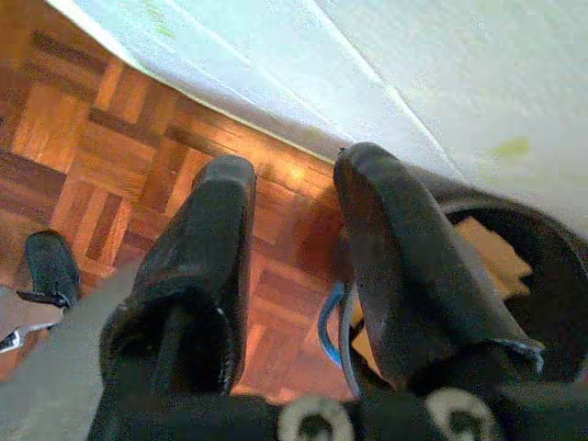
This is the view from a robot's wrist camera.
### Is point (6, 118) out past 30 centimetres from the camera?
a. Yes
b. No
a.

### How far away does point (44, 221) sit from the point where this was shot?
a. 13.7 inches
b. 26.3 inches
b.

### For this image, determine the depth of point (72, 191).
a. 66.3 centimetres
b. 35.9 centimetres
a.

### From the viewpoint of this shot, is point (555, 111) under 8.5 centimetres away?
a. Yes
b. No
b.

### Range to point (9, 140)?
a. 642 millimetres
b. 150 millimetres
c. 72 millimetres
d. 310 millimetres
a.

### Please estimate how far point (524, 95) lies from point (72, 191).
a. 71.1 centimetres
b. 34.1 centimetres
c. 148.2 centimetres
a.

